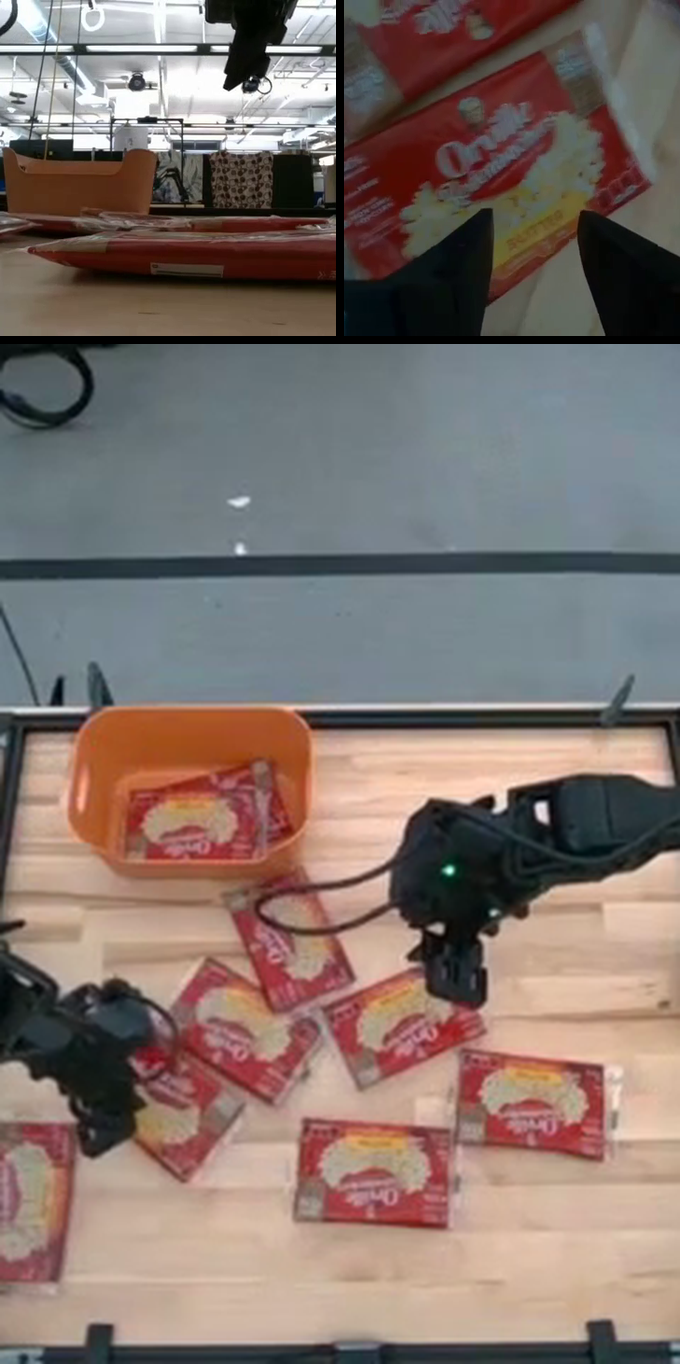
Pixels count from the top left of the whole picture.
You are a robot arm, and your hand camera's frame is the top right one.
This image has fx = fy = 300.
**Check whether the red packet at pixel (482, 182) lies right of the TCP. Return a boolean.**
false

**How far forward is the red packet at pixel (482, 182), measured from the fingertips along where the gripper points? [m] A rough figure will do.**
Close to 0.04 m.

